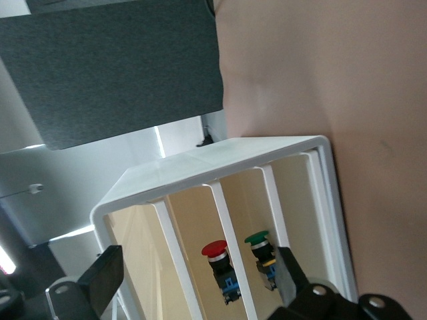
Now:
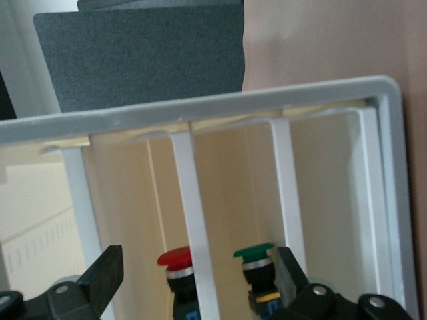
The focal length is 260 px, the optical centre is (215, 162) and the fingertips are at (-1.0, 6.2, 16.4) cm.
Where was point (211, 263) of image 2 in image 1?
[239, 250]
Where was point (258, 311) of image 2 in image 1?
[264, 271]
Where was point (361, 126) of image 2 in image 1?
[311, 163]
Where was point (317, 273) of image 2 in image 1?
[296, 250]
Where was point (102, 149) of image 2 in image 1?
[172, 195]
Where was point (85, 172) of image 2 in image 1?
[167, 212]
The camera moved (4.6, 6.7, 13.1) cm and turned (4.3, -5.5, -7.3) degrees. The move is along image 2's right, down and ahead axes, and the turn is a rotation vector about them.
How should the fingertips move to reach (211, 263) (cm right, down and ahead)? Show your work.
Same point in image 1: (239, 250)
Lens distortion: small
With the camera's turn undone = (239, 250) rotated by (-4.3, 5.5, 7.3) degrees = (252, 278)
Disparity in x = 252 - 211 = 41 px
Pixels from centre = 252 - 215 = 37 px
Depth = (focal length * move right - pixels from centre * move ahead) / disparity = (260 * 4.6 - 37 * 13.1) / 41 = (1196 - 484.7) / 41 = 711.3 / 41 = 17.3 cm
Right of the camera = (x - centre x) * depth / focal length = (211 - 215) * 17.3 / 260 = -0.3 cm
Down from the camera = (y - centre y) * depth / focal length = (263 - 162) * 17.3 / 260 = 6.7 cm
From the fingertips = (right, down, depth) - fingertips = (-0.3, 6.7, 17.3) - (-1.0, 6.2, 16.4) = (0.7, 0.5, 0.9) cm
Would the fingertips close on that exact spot? maybe
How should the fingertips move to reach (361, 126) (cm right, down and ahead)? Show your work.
Same point in image 1: (311, 163)
Lens distortion: small
With the camera's turn undone = (311, 163) rotated by (-4.3, 5.5, 7.3) degrees = (339, 197)
Disparity in y = 197 - 126 = 71 px
Pixels from centre = 197 - 162 = 35 px
Depth = (focal length * move down - pixels from centre * move ahead) / disparity = (260 * 6.7 - 35 * 13.1) / 71 = (1742 - 458.5) / 71 = 1283.5 / 71 = 18.1 cm
Right of the camera: about 10.4 cm
Down from the camera: about -2.6 cm
From the fingertips = (right, down, depth) - fingertips = (10.4, -2.6, 18.1) - (-1.0, 6.2, 16.4) = (11.4, -8.8, 1.7) cm
Would the fingertips close on that exact spot? no
